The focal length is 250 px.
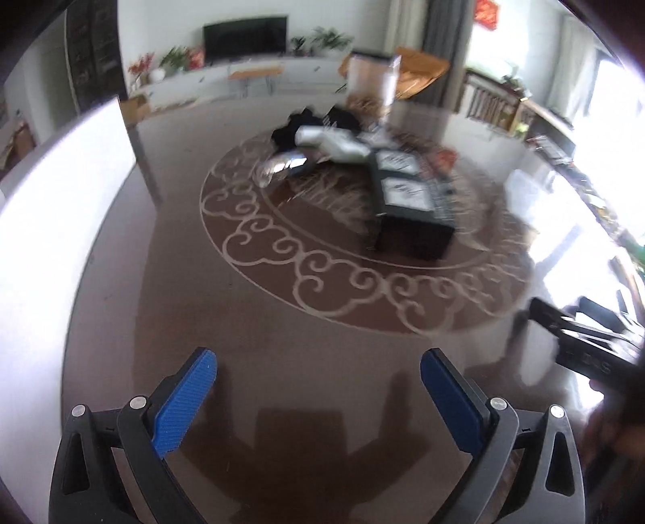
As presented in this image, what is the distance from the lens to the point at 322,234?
6.98 inches

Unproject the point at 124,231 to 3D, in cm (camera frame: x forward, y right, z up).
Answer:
(17.2, -17.5, 4.3)

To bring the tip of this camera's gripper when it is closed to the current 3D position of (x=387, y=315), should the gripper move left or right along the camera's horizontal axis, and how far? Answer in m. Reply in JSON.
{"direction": "right", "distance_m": 0.042}

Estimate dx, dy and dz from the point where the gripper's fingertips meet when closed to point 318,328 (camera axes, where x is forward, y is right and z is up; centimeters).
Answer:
(0.6, 0.1, 0.7)

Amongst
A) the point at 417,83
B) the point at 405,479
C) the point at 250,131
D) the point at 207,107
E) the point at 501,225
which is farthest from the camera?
the point at 417,83

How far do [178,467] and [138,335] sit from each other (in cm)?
8.3

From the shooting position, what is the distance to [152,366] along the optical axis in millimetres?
114

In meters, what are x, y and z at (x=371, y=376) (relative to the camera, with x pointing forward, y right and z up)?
(0.123, 0.029, -0.052)

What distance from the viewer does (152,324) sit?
0.423 feet

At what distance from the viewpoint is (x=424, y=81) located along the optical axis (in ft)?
4.70

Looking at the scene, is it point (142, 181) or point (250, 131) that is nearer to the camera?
point (142, 181)

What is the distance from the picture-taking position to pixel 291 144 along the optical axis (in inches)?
9.36

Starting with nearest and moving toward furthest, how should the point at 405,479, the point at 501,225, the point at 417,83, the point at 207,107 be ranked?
the point at 405,479 → the point at 501,225 → the point at 207,107 → the point at 417,83

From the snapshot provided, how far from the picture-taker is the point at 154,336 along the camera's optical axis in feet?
0.41

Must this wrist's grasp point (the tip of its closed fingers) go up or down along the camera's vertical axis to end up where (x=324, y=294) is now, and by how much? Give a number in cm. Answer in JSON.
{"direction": "up", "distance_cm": 2.5}

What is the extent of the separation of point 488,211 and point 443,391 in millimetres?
227

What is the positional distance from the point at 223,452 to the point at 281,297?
95 mm

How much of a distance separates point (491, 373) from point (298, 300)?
0.441 ft

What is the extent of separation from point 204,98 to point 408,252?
2.93 m

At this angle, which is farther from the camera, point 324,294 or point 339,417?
point 324,294

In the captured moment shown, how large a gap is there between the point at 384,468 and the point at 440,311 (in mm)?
102

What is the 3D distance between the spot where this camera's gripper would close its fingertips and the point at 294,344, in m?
0.01

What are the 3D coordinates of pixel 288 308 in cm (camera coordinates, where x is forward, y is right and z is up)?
(14.3, -1.7, -1.7)

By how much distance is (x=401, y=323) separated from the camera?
0.14 metres

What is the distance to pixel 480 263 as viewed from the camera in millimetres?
174

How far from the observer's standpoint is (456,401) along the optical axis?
0.07 m

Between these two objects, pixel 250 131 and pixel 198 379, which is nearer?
pixel 198 379
